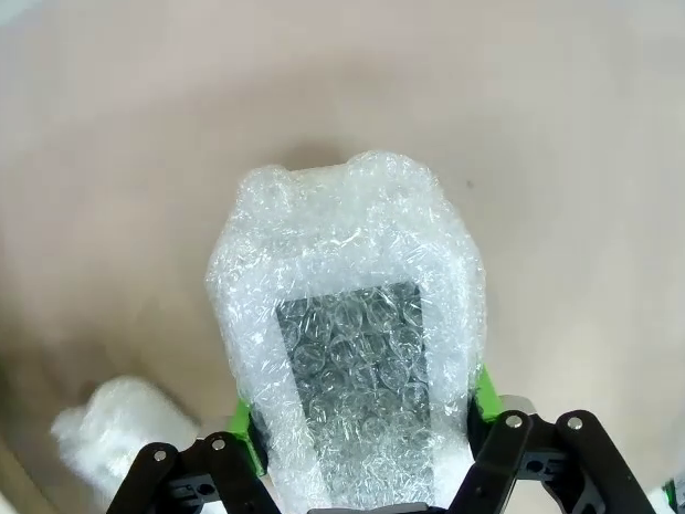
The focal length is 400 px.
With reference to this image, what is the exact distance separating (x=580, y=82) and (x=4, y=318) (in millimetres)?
469

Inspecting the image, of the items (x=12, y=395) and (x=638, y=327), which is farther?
(x=638, y=327)

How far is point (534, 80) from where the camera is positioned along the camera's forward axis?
24.8 centimetres

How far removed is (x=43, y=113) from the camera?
0.190 meters

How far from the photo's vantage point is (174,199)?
222mm

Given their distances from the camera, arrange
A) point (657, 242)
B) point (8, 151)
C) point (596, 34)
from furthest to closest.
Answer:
point (657, 242) > point (596, 34) > point (8, 151)

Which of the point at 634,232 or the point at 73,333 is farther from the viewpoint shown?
the point at 634,232

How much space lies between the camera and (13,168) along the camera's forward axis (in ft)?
0.633

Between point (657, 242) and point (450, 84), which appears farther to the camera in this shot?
point (657, 242)

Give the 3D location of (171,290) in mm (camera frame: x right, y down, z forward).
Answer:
(-106, 20, 234)

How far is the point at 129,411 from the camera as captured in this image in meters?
0.207

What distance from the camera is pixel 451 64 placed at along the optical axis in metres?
0.234

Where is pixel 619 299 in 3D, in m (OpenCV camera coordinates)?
(0.259, 0.038, 0.312)

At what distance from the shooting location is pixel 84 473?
0.639ft

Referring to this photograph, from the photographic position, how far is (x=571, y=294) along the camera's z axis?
0.297 metres

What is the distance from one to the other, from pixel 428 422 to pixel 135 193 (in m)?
0.201

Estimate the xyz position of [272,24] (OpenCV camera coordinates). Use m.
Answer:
(-0.041, -0.138, 0.208)

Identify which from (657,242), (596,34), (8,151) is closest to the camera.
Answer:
(8,151)

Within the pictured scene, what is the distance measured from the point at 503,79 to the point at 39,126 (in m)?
0.309

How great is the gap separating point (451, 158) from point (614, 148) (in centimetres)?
16.4

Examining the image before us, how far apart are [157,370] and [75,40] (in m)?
0.225

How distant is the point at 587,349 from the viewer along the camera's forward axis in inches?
12.44

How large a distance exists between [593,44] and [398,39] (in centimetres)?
17.9
